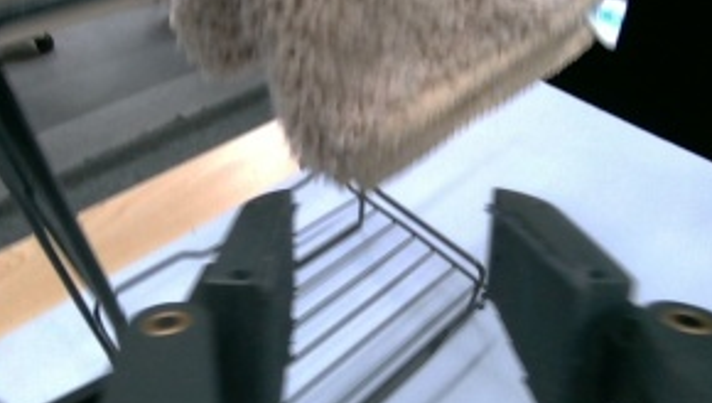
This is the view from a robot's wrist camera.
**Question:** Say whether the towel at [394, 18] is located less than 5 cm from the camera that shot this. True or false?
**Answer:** False

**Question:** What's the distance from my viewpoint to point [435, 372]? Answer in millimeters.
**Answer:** Estimated at 328 mm.

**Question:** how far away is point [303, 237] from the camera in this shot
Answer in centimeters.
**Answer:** The depth is 40 cm.

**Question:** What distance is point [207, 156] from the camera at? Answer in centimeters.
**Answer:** Roughly 50 cm.

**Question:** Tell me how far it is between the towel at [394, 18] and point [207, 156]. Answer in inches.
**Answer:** Approximately 16 in.

